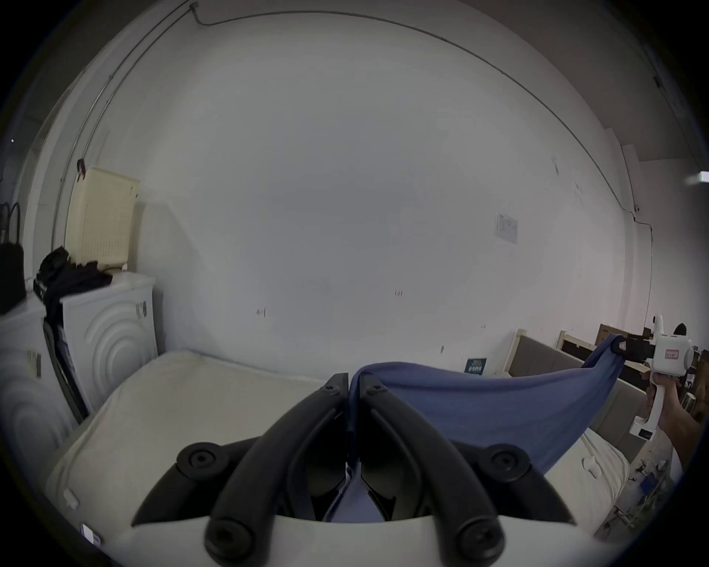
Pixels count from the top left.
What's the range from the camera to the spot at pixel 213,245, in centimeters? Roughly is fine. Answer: 87 cm or so.
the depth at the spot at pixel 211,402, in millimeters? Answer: 533 mm or so.
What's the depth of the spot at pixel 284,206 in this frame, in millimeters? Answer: It's about 893 mm away.
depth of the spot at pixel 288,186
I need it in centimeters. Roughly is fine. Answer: I'd estimate 88 cm.
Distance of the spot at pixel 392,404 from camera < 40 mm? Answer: no
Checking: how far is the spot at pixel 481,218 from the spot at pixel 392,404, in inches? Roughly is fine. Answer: Around 50 in, point to point.
